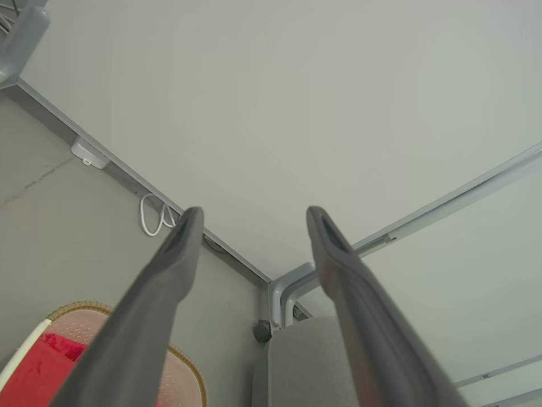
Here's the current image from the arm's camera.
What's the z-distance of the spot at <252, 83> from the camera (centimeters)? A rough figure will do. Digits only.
60
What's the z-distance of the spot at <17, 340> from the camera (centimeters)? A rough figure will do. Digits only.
42
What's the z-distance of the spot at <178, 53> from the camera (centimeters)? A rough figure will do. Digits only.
56
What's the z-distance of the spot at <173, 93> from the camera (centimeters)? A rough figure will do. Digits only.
61
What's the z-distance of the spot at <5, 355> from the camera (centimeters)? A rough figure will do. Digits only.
39
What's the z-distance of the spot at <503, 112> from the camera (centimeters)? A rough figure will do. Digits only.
65
